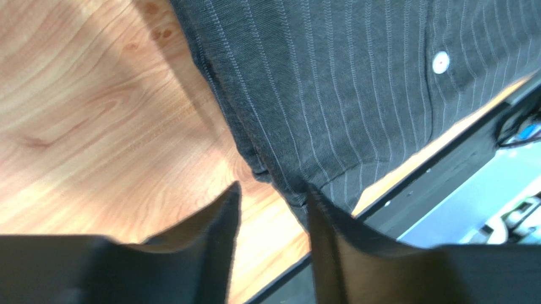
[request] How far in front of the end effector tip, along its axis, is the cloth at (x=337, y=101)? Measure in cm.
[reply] It's 4.8cm.
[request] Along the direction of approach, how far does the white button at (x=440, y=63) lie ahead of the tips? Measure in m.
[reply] 0.089m more.
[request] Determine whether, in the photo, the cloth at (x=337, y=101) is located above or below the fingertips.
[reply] In the photo, the cloth at (x=337, y=101) is above the fingertips.
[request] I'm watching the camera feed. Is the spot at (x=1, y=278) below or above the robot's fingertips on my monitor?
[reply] The spot at (x=1, y=278) appears below the robot's fingertips in the photo.
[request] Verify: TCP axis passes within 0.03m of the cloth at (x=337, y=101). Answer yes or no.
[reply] No.
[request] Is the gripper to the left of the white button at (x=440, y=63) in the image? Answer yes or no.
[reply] Yes.
